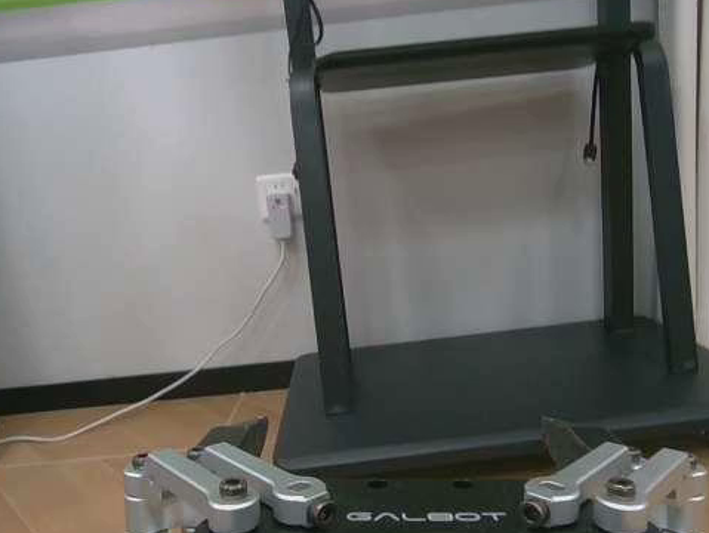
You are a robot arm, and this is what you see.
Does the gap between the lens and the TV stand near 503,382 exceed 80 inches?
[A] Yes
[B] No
[B] No

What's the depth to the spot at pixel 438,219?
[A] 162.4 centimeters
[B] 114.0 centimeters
[B] 114.0 centimeters

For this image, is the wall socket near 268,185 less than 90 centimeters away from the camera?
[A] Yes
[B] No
[B] No

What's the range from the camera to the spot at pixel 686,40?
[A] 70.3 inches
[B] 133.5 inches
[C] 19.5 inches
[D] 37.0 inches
[D] 37.0 inches

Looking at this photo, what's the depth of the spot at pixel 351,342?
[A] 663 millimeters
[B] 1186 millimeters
[B] 1186 millimeters

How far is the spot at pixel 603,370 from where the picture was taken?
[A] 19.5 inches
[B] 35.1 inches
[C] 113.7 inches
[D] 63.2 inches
[B] 35.1 inches

